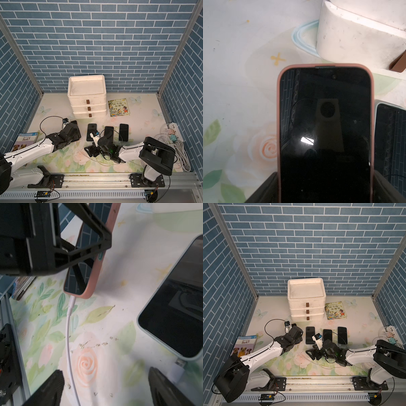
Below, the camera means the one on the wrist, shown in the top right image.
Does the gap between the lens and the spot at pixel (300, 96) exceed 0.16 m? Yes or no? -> No
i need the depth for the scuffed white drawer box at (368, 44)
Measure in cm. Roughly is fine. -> Estimated at 15 cm.
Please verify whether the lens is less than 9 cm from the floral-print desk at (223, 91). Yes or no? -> No
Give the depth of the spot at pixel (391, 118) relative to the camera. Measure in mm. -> 168 mm, roughly.
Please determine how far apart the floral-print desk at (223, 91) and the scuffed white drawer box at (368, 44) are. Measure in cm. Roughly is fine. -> About 21 cm apart.
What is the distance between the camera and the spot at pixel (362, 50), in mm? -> It's 162 mm away.
